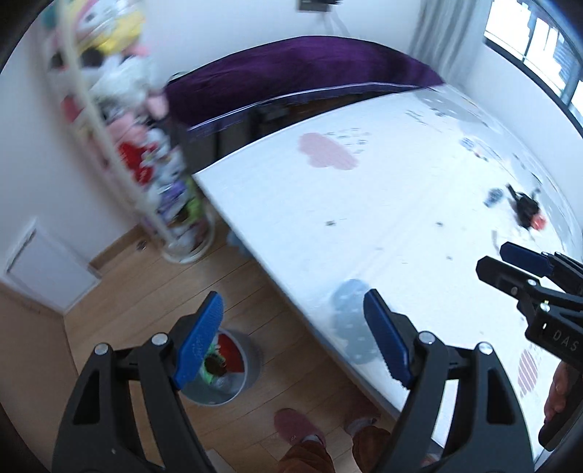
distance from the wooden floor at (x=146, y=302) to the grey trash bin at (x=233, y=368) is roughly 46.4 centimeters
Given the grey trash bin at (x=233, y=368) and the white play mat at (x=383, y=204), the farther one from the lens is the grey trash bin.
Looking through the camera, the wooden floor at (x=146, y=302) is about 76.6 centimeters away.
